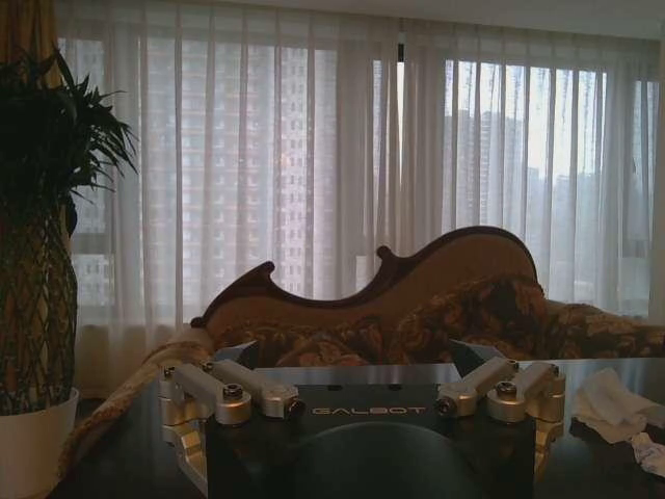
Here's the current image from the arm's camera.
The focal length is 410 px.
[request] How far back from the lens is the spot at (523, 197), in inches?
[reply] It's 106.5 inches away.
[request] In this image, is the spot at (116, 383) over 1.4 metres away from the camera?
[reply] Yep
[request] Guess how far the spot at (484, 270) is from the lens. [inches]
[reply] Its depth is about 76.9 inches.
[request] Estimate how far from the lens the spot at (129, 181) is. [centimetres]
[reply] Its depth is about 234.5 centimetres.
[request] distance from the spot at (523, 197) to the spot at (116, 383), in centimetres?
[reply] About 277.3 centimetres.
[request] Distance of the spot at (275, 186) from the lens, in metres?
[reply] Its depth is about 2.450 metres.
